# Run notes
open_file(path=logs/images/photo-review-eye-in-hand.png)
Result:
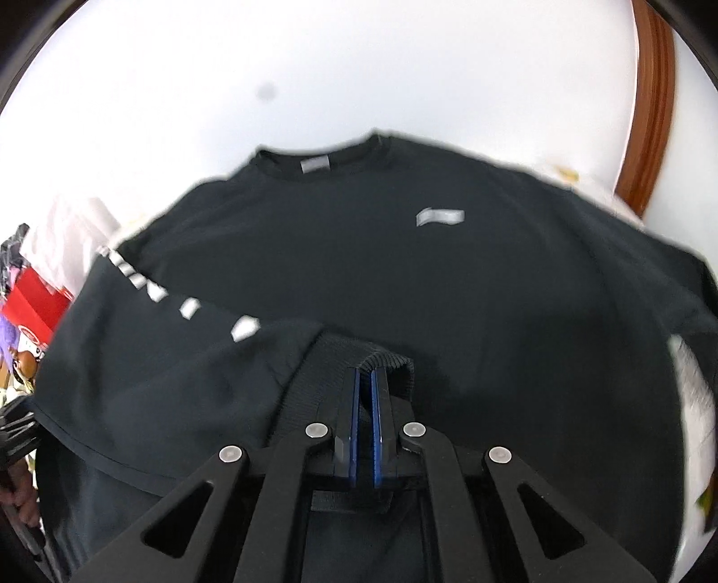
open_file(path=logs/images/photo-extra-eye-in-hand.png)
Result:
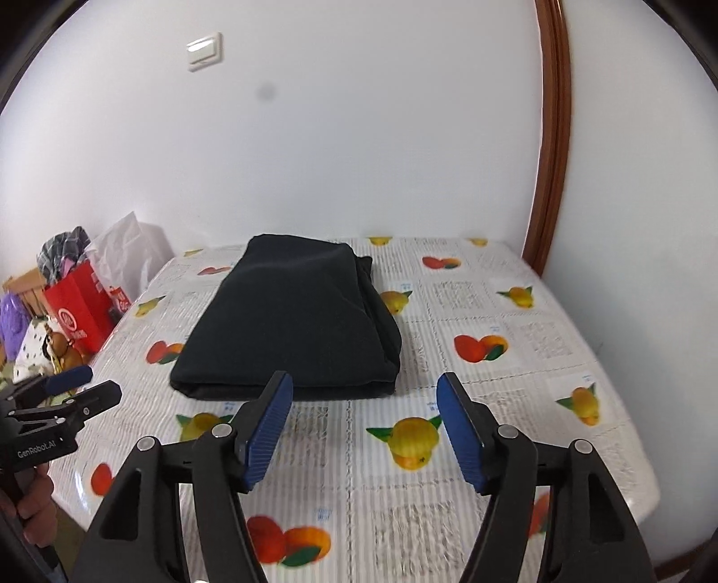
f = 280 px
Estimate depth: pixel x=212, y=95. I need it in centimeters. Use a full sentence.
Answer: In this image, the depth of pixel x=212, y=95 is roughly 39.2 centimetres.
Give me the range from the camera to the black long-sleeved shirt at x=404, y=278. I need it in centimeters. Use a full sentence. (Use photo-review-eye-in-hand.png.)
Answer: The distance between the camera and the black long-sleeved shirt at x=404, y=278 comes out to 17.9 centimetres.
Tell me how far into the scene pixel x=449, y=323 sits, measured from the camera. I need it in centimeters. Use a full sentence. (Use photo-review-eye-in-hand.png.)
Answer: The range from the camera to pixel x=449, y=323 is 15.4 centimetres.
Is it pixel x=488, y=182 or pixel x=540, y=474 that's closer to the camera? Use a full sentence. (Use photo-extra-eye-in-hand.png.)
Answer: Out of pixel x=488, y=182 and pixel x=540, y=474, closest to the camera is pixel x=540, y=474.
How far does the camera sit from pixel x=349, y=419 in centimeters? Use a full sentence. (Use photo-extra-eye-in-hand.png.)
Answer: The camera sees pixel x=349, y=419 at a depth of 28.6 centimetres.
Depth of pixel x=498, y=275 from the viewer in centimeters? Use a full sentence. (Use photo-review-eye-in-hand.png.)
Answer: The camera is separated from pixel x=498, y=275 by 17.3 centimetres.
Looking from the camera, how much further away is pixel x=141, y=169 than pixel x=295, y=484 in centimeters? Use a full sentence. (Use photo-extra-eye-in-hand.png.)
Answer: The depth of pixel x=141, y=169 exceeds that of pixel x=295, y=484 by 23.6 centimetres.
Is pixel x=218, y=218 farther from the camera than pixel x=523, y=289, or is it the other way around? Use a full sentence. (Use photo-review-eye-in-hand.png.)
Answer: Out of pixel x=218, y=218 and pixel x=523, y=289, the one further from the camera is pixel x=218, y=218.
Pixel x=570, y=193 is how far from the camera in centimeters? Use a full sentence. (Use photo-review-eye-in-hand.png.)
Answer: Measured from the camera, pixel x=570, y=193 is 23.2 centimetres away.
